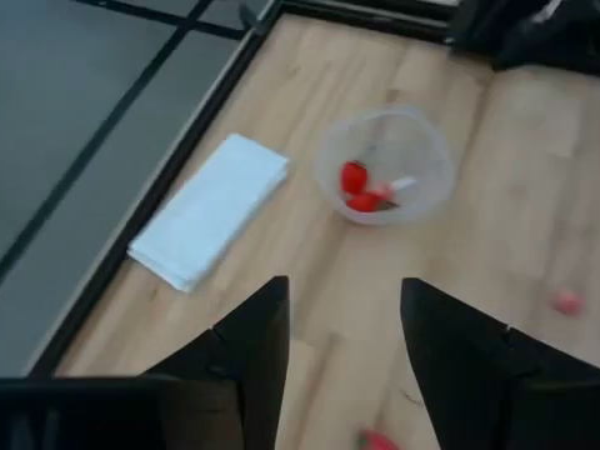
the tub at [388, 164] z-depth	23 inches
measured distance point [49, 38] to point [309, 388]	94 inches
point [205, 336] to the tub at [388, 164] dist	21 inches
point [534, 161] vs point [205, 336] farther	point [534, 161]
